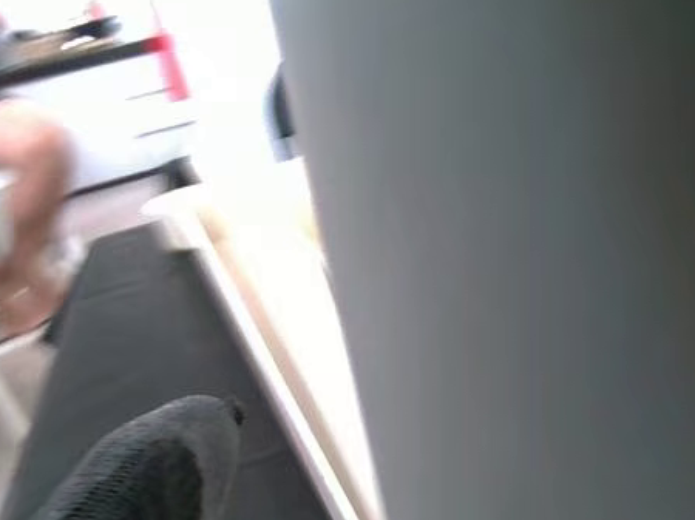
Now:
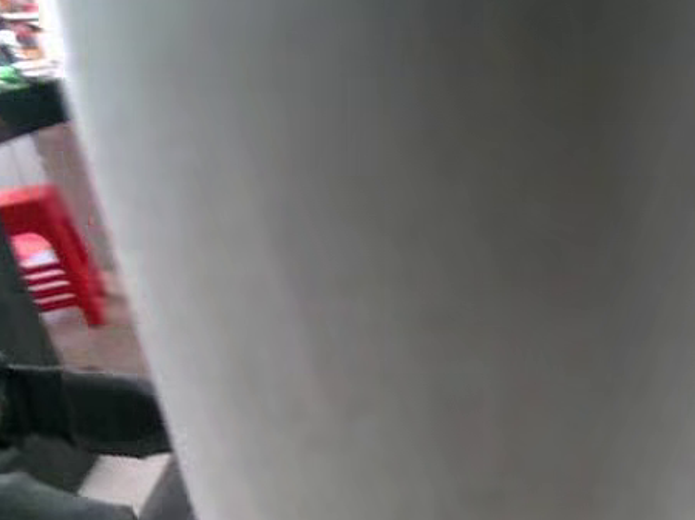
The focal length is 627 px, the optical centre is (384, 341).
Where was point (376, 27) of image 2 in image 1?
out of view
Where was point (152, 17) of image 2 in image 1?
out of view
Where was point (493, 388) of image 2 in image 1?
out of view
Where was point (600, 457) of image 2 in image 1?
out of view
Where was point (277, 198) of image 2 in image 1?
out of view
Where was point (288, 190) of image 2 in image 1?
out of view
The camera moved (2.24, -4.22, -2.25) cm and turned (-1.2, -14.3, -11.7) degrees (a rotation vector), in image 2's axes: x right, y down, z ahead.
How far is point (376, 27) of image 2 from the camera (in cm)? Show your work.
Match in image 1: out of view, so can't triangulate
Depth by eye ~ 3.4 cm
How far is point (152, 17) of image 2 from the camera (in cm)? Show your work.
Match in image 1: out of view, so can't triangulate
Depth by eye ~ 3.7 cm
